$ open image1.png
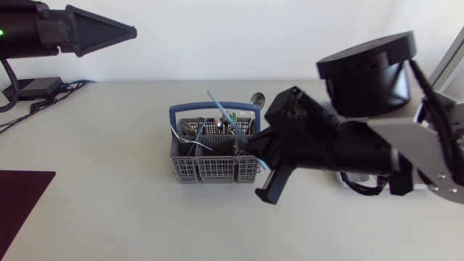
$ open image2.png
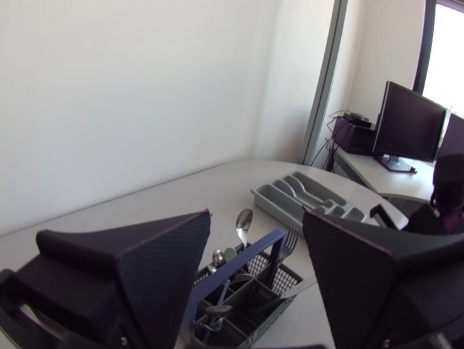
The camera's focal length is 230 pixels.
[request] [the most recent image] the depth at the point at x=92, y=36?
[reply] Roughly 43.4 cm from the viewpoint.
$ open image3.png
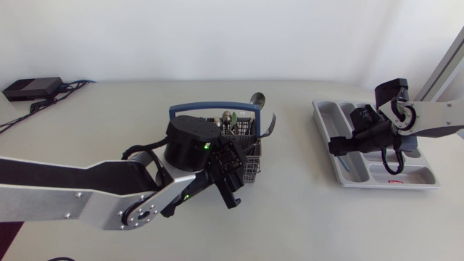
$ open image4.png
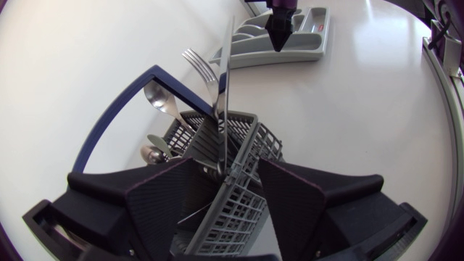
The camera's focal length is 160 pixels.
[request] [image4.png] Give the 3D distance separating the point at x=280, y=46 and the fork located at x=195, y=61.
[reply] Close to 19.7 cm.
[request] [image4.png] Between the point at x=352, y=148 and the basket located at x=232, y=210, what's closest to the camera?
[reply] The basket located at x=232, y=210, by the look of it.
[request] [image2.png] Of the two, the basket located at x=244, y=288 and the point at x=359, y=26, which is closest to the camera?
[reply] The basket located at x=244, y=288 is nearer.
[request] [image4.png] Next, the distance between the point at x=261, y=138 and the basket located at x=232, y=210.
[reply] I'd say 7.5 cm.
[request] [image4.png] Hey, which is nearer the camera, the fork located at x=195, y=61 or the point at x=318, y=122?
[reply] It's the fork located at x=195, y=61.
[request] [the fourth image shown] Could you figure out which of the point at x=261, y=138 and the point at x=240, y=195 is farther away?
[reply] That would be the point at x=261, y=138.
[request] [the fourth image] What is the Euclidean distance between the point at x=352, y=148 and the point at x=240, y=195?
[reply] Approximately 16.6 cm.
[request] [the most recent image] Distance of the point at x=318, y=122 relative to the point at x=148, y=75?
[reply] About 24.1 cm apart.
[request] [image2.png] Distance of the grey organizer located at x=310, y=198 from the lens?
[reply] Roughly 82.4 cm from the viewpoint.
